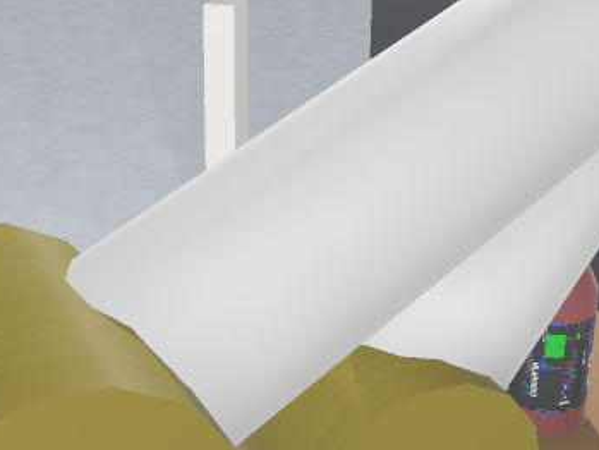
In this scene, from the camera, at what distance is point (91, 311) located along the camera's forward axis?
1.033 ft

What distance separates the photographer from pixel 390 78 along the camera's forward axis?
0.38 metres

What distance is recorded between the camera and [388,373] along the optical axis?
45.2 cm

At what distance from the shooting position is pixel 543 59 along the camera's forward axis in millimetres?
396

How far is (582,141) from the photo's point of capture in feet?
1.34

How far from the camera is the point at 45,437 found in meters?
0.28

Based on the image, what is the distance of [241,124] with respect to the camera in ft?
9.03
